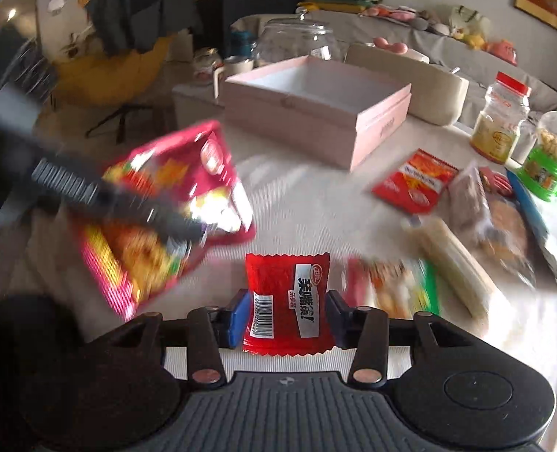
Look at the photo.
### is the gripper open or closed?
it's partly open, with its fingers on either side of a small packet.

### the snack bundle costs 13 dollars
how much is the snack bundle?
13 dollars

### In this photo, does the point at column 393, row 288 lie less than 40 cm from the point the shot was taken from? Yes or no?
yes

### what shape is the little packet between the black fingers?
roughly square

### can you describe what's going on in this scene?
a gripper is reaching over a pale tabletop scattered with colourful packets, with two black fingers on either side of a small reddish one. a box, jars and other items sit further back, and a dark robot arm part and a shiny red and yellow packet are blurry on the left.

